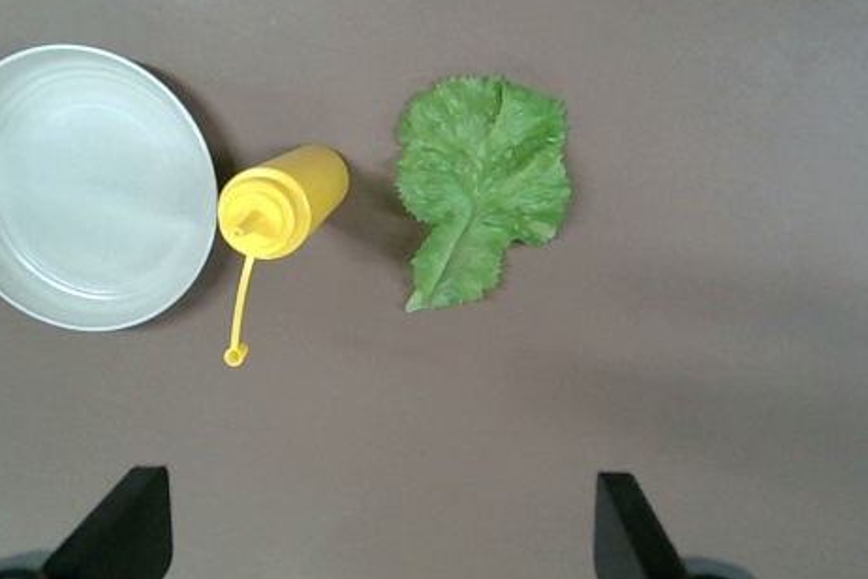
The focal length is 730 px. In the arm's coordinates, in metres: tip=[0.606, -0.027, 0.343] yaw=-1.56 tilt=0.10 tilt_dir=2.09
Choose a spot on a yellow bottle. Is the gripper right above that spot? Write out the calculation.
Yellow bottle: at (275, 202)
Spot straight below the gripper: (459, 232)
Gap right in the picture ≈ -0.084 m
Gap up in the picture ≈ 0.038 m
Picture right, in the arm's axes = (cos(yaw), sin(yaw)) = (cos(-1.56), sin(-1.56)) = (0.011, -1.000)
Picture up, in the arm's axes = (-sin(yaw), cos(yaw)) = (1.000, 0.011)
Move = gap right · picture right + gap up · picture up = -0.084 · (0.011, -1.000) + 0.038 · (1.000, 0.011) = (0.037, 0.084) m
Goal = tip + move = (0.606, -0.027) + (0.037, 0.084) = (0.643, 0.057) m
Distance to move = √(0.037² + 0.084²) = 0.092 m
Lined up (within 0.02 m)? 0.092 ≥ 0.02, so no
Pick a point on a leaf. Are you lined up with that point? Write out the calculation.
Leaf: at (483, 177)
Spot straight below the gripper: (459, 232)
Gap right in the picture ≈ 0.016 m
Gap up in the picture ≈ 0.036 m
Picture right, in the arm's axes = (cos(yaw), sin(yaw)) = (cos(-1.56), sin(-1.56)) = (0.011, -1.000)
Picture up, in the arm's axes = (-sin(yaw), cos(yaw)) = (1.000, 0.011)
Move = gap right · picture right + gap up · picture up = 0.016 · (0.011, -1.000) + 0.036 · (1.000, 0.011) = (0.036, -0.016) m
Goal = tip + move = (0.606, -0.027) + (0.036, -0.016) = (0.642, -0.043) m
Distance to move = √(0.036² + (-0.016)²) = 0.039 m
Lined up (within 0.02 m)? 0.039 ≥ 0.02, so no
